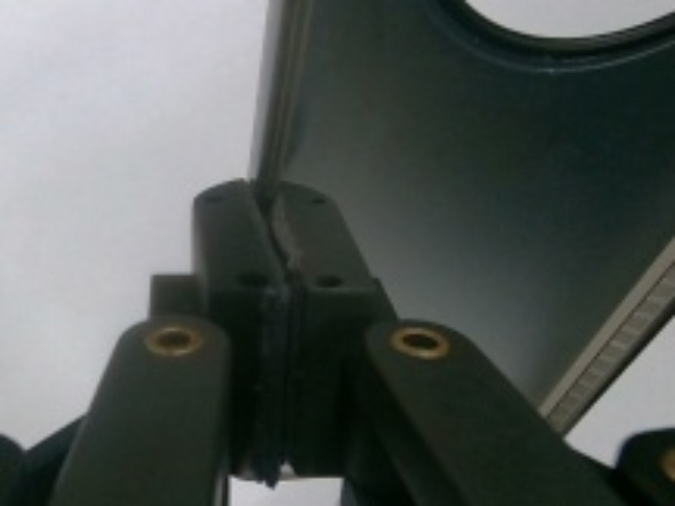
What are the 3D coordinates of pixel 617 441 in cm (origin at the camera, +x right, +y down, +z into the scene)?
(11.4, 7.9, 30.2)

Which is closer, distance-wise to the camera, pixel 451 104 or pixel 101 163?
pixel 451 104

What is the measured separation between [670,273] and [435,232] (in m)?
0.052

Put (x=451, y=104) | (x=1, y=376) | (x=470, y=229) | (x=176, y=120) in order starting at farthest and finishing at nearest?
(x=176, y=120)
(x=1, y=376)
(x=470, y=229)
(x=451, y=104)

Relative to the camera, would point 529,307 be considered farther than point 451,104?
Yes

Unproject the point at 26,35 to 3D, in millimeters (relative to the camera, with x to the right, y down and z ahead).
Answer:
(-150, -106, 313)

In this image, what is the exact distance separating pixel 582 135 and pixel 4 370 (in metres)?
0.205

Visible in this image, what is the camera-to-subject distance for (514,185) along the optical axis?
141 mm

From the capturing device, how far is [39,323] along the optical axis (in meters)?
0.247

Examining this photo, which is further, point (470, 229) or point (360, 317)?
point (470, 229)

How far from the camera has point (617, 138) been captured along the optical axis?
133 millimetres

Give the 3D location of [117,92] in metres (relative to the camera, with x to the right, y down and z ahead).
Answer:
(-0.104, -0.076, 0.312)

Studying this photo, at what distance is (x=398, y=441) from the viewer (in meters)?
0.071

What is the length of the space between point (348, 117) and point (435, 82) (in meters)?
0.015

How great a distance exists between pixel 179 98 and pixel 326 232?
241 millimetres

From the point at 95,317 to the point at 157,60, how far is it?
140 mm

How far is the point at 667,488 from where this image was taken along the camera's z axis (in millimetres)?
67

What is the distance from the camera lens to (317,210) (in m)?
0.111

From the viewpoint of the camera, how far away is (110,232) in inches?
10.86

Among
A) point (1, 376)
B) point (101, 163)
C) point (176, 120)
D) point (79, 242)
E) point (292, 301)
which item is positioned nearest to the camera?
point (292, 301)

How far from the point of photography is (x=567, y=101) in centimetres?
12.6

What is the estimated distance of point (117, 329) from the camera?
256 millimetres

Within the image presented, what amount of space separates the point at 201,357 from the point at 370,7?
0.203 feet
